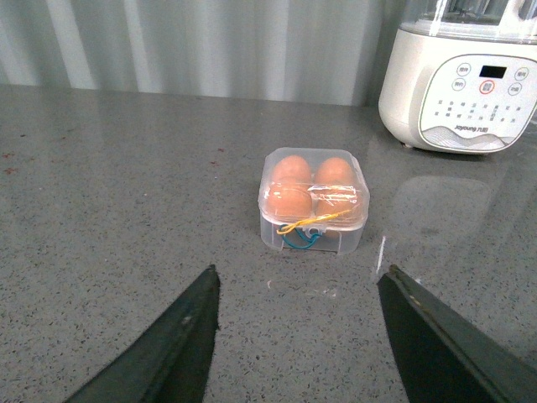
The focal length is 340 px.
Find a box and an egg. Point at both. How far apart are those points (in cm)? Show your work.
Box: at (314, 193), depth ≈ 30.4 cm
Egg: at (289, 203), depth ≈ 29.3 cm
Offset in the image plane ≈ 2.4 cm
Depth offset = 30.4 − 29.3 = 1.1 cm
Total distance = √(offset in the image plane² + depth offset²) = √(2.4² + 1.1²) = 2.6 cm
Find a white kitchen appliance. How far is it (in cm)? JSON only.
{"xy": [459, 92], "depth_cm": 45.9}
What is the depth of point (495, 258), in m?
0.324
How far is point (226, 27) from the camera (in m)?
0.675
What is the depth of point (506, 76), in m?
0.443
